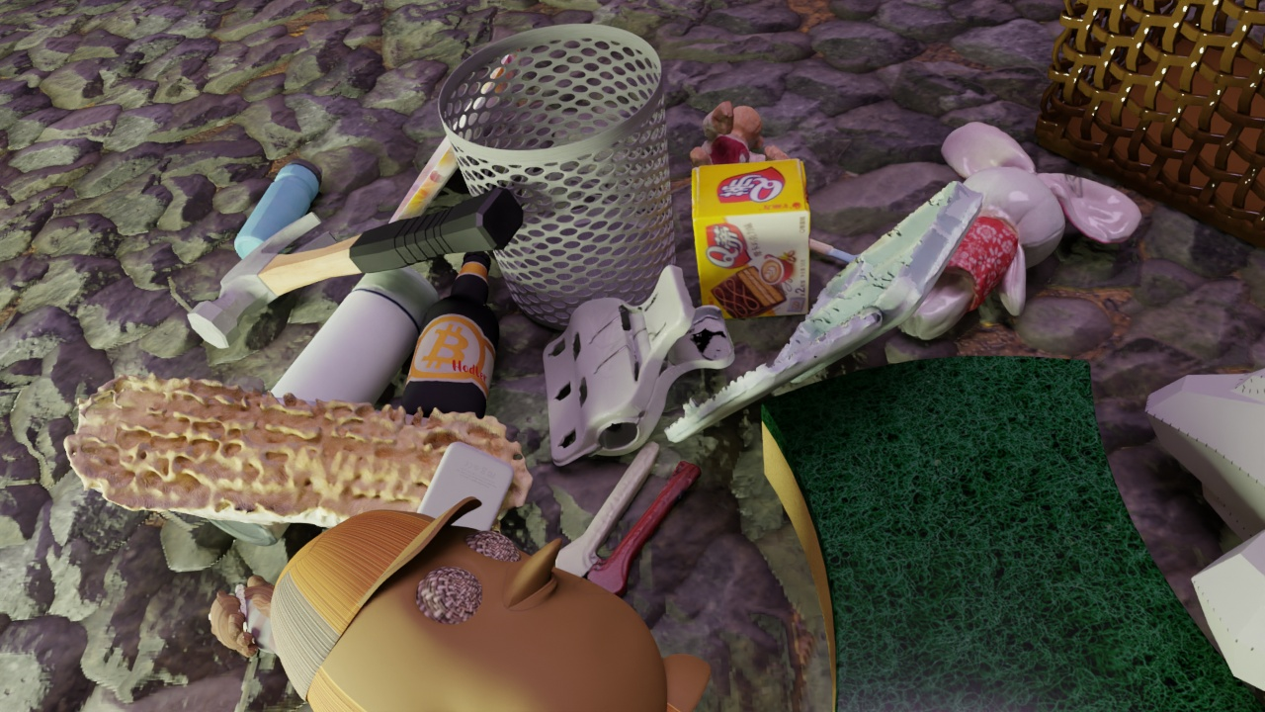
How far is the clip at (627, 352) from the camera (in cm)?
64.4
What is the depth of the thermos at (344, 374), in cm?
66.8
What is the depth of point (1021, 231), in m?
0.627
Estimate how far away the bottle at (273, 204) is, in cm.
85.6
